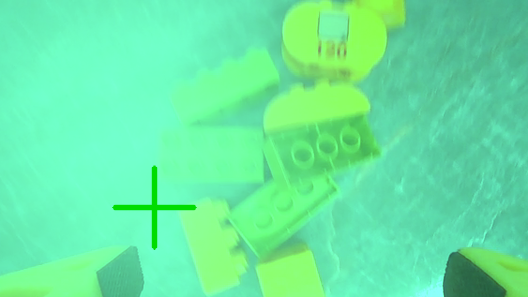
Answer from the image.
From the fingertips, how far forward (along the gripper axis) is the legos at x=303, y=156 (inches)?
4.4

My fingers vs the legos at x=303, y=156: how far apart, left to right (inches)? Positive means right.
0.2

